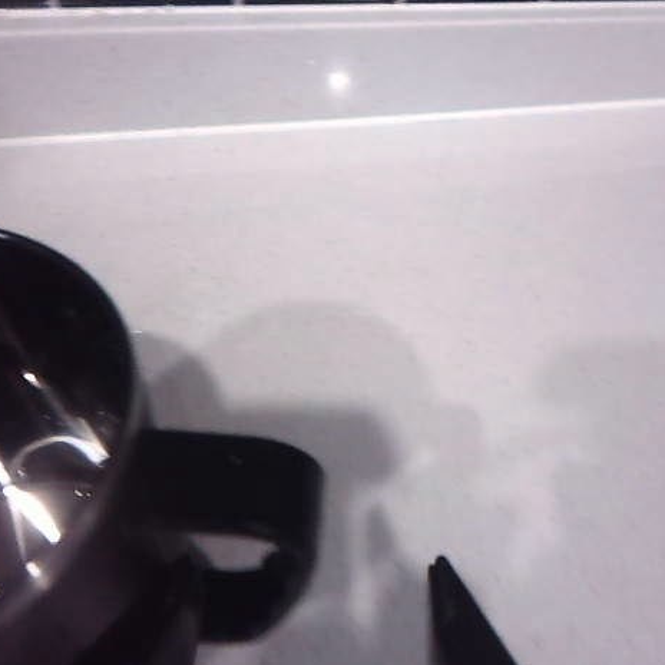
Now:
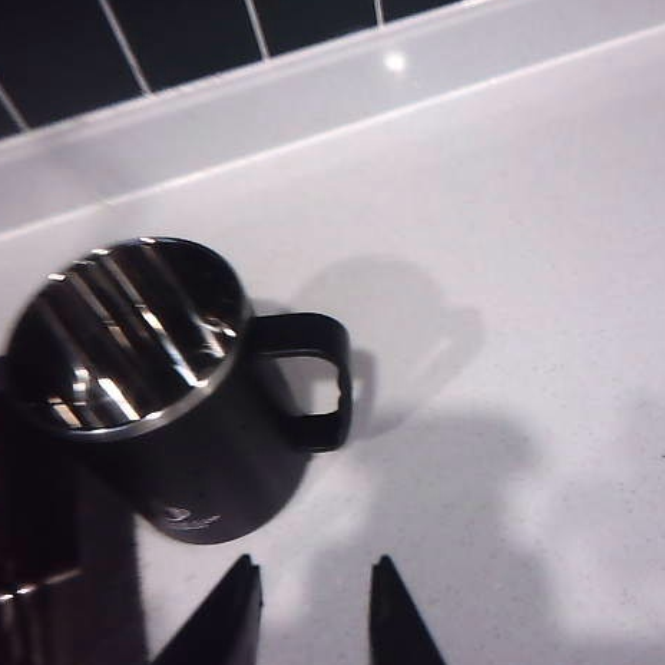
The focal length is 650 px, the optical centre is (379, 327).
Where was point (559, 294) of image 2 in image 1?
[591, 410]
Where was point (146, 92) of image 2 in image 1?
[51, 1]
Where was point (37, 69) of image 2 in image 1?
out of view
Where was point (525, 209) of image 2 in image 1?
[546, 281]
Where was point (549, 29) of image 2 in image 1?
[592, 63]
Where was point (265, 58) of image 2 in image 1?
out of view
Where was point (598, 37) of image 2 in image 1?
[639, 89]
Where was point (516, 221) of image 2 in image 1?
[535, 294]
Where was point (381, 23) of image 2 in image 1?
out of view
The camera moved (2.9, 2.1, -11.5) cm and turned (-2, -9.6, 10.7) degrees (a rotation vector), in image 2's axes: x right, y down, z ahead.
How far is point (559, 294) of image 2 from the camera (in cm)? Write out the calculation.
Same point in image 1: (591, 410)
Lens distortion: small
Without the rotation = (591, 410) rotated by (2, 9.6, -10.7) degrees = (729, 338)
Shift in x = 729 - 559 = 170 px
Pixels from centre = 729 - 379 = 350 px
Depth = (focal length * move right - pixels from centre * move ahead) / shift = (650 * 2.9 - 350 * (-11.5)) / 170 = (1885 - (-4025)) / 170 = 5910 / 170 = 34.8 cm
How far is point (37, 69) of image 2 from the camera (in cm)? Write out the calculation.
Same point in image 1: out of view, so can't triangulate
Depth ~ 37.6 cm
